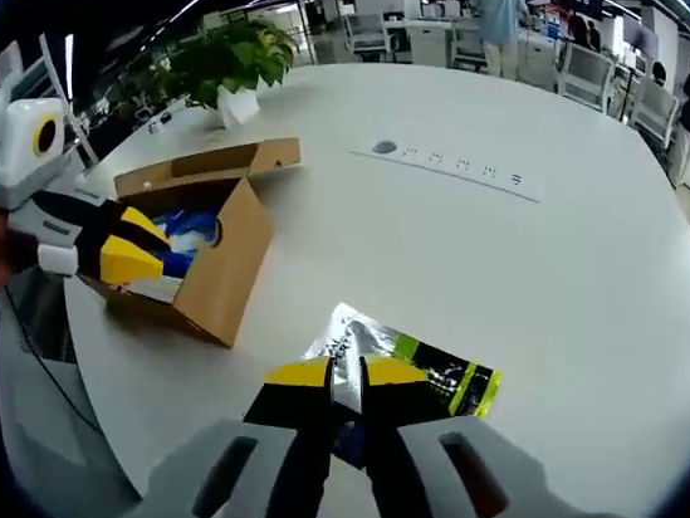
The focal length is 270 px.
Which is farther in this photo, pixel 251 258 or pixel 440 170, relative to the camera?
pixel 440 170

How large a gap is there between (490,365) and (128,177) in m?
0.575

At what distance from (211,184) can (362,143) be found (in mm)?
257

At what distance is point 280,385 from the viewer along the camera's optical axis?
84 millimetres

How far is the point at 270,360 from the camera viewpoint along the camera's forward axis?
8.91 inches

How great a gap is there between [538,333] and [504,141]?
33.8 cm

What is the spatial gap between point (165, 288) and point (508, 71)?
283.7 centimetres

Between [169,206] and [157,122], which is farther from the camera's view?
[157,122]

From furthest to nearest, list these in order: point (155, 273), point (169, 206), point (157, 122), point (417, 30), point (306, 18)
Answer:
point (306, 18) > point (417, 30) > point (157, 122) > point (169, 206) > point (155, 273)

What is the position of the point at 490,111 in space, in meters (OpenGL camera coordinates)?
(0.312, 0.308, -0.437)

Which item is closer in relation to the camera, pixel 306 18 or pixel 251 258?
pixel 251 258

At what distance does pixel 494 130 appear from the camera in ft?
1.276

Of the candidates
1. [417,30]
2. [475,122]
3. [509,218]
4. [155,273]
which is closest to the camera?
[155,273]

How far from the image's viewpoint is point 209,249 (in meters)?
0.205

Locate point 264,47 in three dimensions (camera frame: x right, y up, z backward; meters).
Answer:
(-0.188, 0.484, -0.446)

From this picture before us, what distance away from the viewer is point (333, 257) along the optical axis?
28.5cm

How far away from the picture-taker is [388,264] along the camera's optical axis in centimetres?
26.7

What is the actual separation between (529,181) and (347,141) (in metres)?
0.305

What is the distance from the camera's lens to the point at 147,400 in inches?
8.13

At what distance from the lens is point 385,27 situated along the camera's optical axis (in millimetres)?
2072

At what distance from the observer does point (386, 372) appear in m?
0.092

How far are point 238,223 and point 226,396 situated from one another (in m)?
0.169

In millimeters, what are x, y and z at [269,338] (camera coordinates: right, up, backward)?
(-72, -77, -240)
